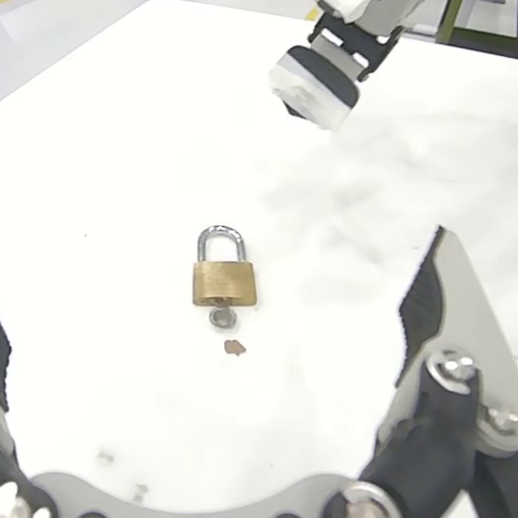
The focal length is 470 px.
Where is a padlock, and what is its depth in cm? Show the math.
Position in the image: (221, 283)
Opposite edges: (195, 266), (252, 266)
Size in pixels = 252 - 195 = 57 px
True size: about 4.1 cm
Distance = focal length * true size / size in pixels = 470 * 4.1 / 57 = 33.8 cm
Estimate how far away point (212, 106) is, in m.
0.528
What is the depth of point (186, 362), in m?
0.297
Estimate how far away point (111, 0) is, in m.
2.525
